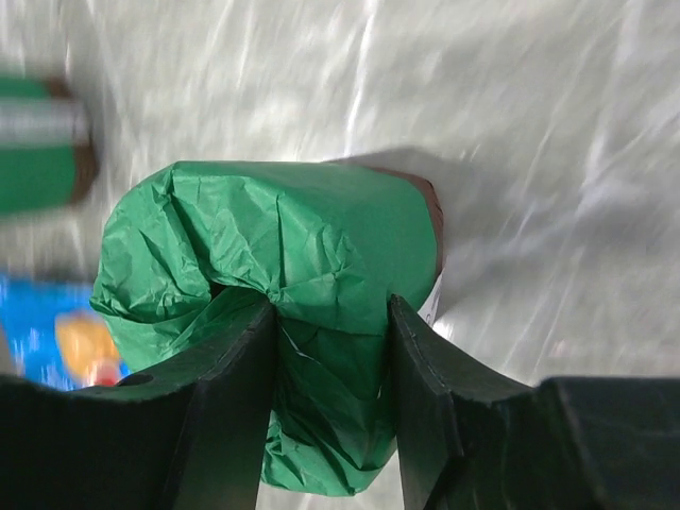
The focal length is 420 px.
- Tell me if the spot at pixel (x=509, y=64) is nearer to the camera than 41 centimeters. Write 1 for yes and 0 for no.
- 1
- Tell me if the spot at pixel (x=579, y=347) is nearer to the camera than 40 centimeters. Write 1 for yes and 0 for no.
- 1
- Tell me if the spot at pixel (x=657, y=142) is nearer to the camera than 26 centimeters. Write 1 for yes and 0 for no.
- 1
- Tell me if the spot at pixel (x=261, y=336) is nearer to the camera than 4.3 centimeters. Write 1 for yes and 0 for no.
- 0
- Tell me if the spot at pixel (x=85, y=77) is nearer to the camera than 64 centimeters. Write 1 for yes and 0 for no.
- 1
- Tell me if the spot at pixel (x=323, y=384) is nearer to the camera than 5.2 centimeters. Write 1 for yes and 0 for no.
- 0
